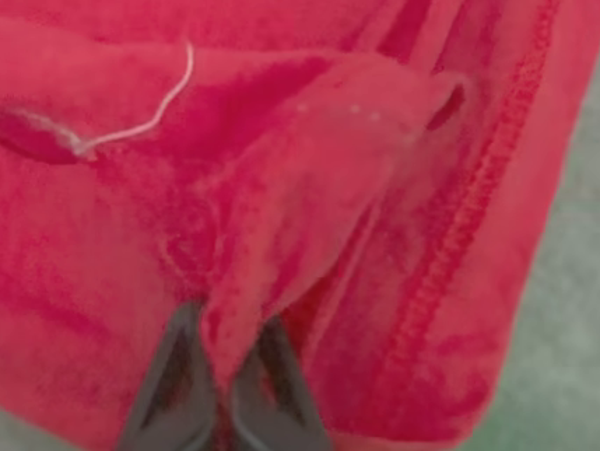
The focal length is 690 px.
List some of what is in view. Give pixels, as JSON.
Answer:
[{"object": "loose white thread", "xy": [164, 104]}]

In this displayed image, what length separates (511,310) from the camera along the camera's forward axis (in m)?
0.13

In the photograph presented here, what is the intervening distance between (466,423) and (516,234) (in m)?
0.03

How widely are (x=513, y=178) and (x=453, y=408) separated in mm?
41

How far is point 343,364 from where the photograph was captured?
0.12 metres

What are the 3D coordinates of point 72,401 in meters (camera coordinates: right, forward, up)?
(-0.039, 0.114, -0.030)

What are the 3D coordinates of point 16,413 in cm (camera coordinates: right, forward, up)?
(-5.0, 11.7, -3.3)

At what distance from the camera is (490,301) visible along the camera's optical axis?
0.409 ft

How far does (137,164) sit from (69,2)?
38mm

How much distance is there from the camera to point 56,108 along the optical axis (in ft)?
0.39

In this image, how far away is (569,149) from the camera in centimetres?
14.4

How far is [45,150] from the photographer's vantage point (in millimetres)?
119

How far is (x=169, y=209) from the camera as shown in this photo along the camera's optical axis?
0.12 metres

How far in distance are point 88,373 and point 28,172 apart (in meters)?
0.04

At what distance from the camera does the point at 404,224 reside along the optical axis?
0.399ft
